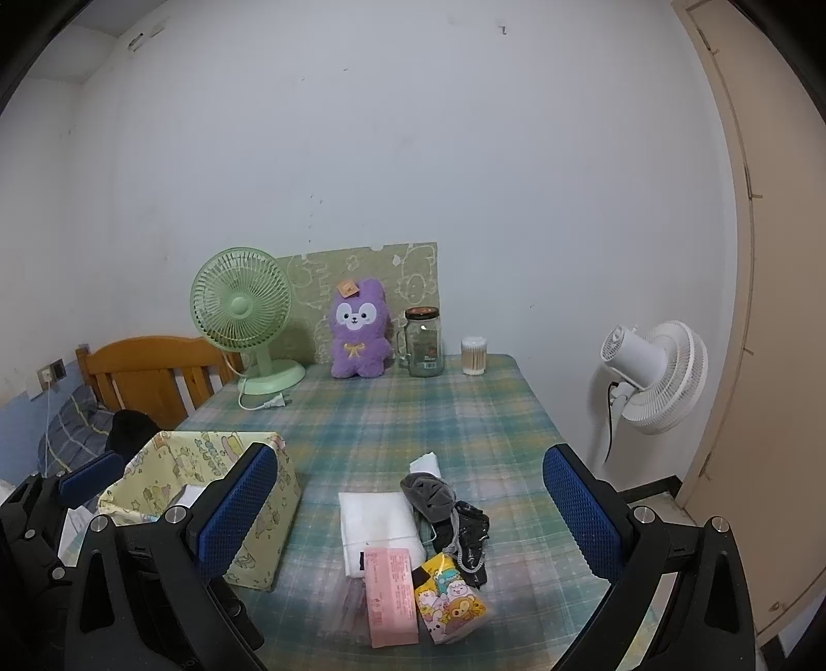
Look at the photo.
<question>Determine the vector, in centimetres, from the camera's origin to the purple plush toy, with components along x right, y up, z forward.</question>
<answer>(-11.0, 7.6, 68.9)</answer>
